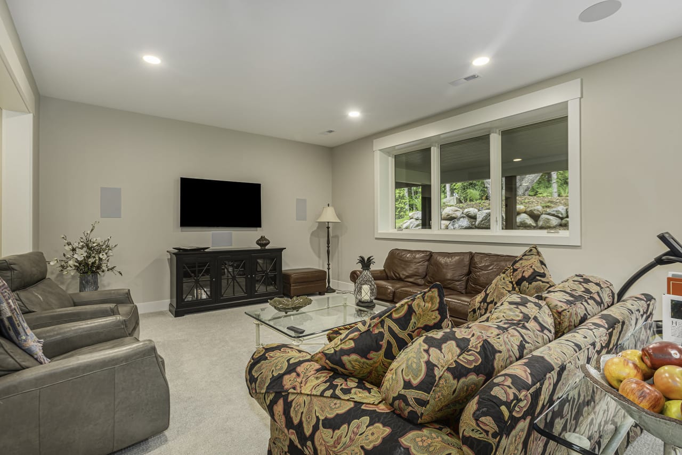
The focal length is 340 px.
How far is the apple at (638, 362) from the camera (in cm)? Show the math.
Edge pixels: (623, 350), (652, 377)
True size ~ 9.9 cm
Size in the image = sqrt((652 - 623)**2 + (377 - 350)**2) = 40 px
Distance = focal length * true size / size in the image = 340 * 9.9 / 40 = 84.2 cm
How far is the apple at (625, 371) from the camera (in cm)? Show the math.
Edge pixels: (605, 379), (638, 366)
True size ~ 8.3 cm
Size in the image = sqrt((638 - 605)**2 + (379 - 366)**2) = 35 px
Distance = focal length * true size / size in the image = 340 * 8.3 / 35 = 80.6 cm
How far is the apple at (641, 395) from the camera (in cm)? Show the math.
Edge pixels: (620, 383), (664, 406)
True size ~ 10.4 cm
Size in the image = sqrt((664 - 620)**2 + (406 - 383)**2) = 50 px
Distance = focal length * true size / size in the image = 340 * 10.4 / 50 = 70.7 cm
